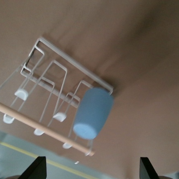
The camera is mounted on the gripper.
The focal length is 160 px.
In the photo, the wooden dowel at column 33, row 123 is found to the left of the gripper.
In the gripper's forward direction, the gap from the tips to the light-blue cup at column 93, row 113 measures 0.18 metres.
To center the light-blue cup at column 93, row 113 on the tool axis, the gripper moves 0.01 metres left and 0.02 metres up.
